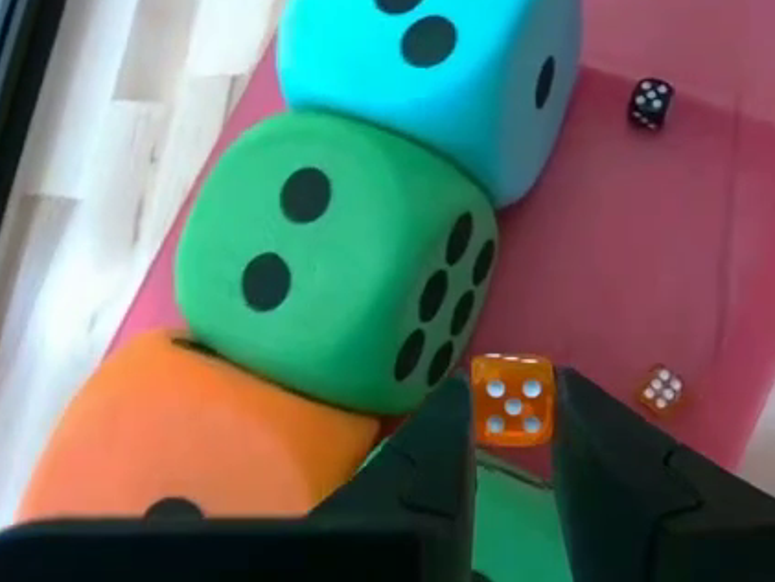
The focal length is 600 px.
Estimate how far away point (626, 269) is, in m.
0.221
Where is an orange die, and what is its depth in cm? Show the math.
Position in the image: (514, 384)
Edge pixels: (513, 356), (513, 446)
Span in pixels = 446 − 356 = 90 px
True span ≈ 1.6 cm
Distance from the camera = focal length × true span ÷ span in pixels = 600 × 1.6 ÷ 90 = 10.7 cm
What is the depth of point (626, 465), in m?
0.069
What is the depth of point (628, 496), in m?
0.065
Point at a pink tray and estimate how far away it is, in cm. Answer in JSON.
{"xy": [672, 227], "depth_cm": 21.9}
